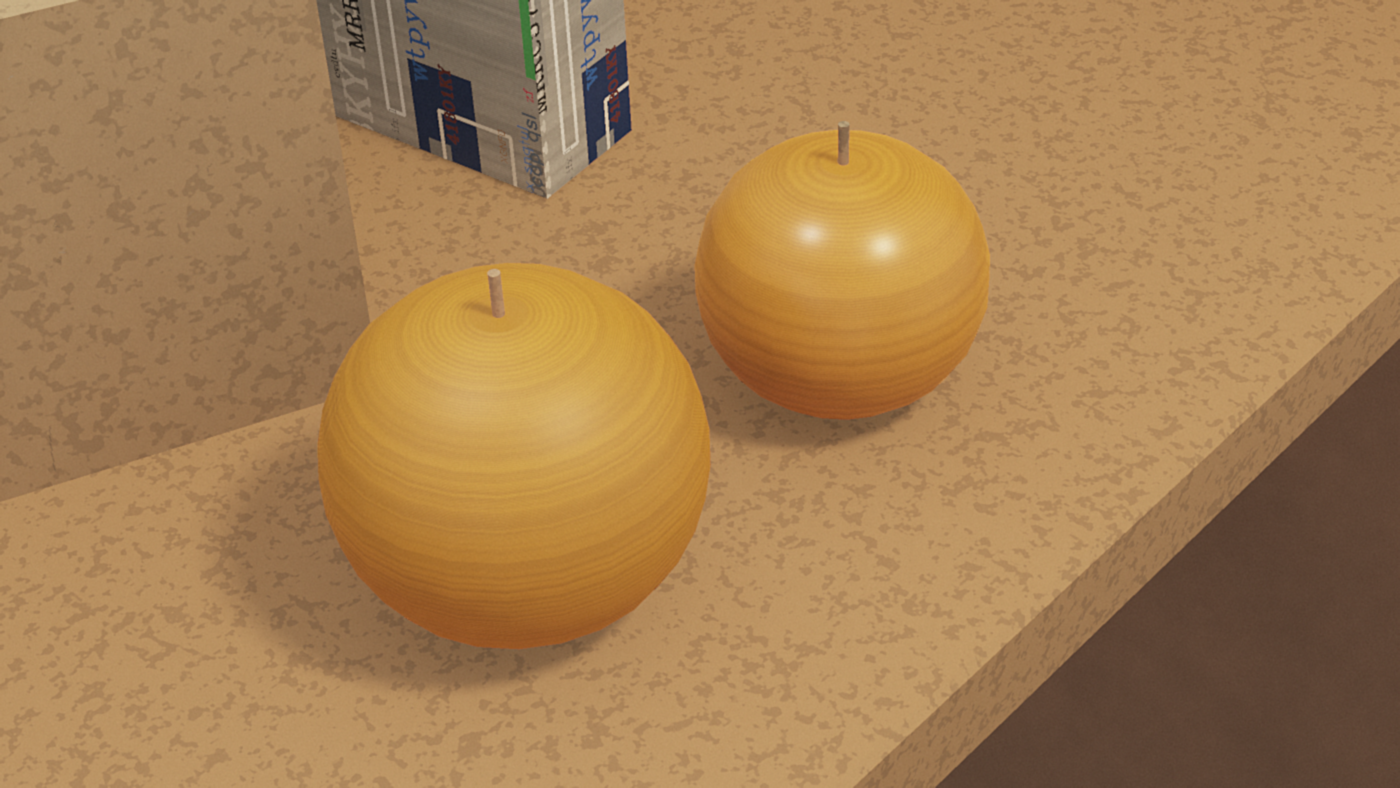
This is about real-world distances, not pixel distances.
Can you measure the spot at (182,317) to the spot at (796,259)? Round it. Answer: Best guess: 6in.
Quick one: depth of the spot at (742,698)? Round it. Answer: Somewhere near 18in.
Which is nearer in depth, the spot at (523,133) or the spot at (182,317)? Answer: The spot at (182,317) is nearer the lens.
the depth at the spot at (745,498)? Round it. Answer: 20in.
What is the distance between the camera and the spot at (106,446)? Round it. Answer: It's roughly 20in from the lens.
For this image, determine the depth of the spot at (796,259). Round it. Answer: Approximately 19in.
